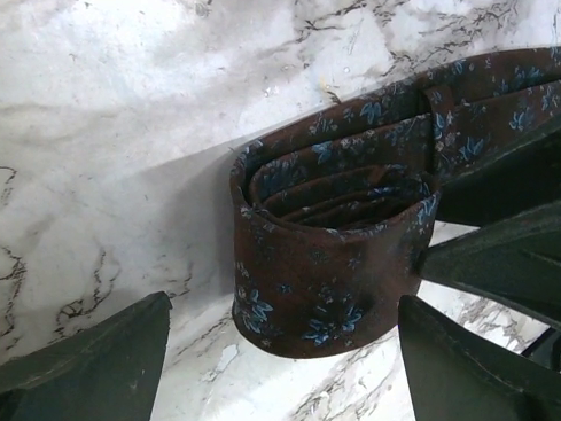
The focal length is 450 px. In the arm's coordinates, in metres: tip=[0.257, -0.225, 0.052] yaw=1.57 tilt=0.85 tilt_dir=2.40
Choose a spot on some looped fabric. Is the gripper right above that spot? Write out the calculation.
Looped fabric: pixel (336, 193)
Where the gripper would land: (282, 304)
Offset right in the image ≈ 0.044 m
Offset up in the image ≈ 0.029 m
Image right, in the arm's axes = (cos(yaw), sin(yaw)) = (cos(1.57), sin(1.57)) = (0.001, 1.000)
Image up, in the arm's axes = (-sin(yaw), cos(yaw)) = (-1.000, 0.001)
Move = offset right × image right + offset up × image up = 0.044 × (0.001, 1.000) + 0.029 × (-1.000, 0.001) = (-0.029, 0.044) m
Target = tip + move = (0.257, -0.225) + (-0.029, 0.044) = (0.228, -0.181) m
Distance to move = √((-0.029)² + 0.044²) = 0.053 m
Lined up (within 0.02 m)? 0.053 ≥ 0.02, so no
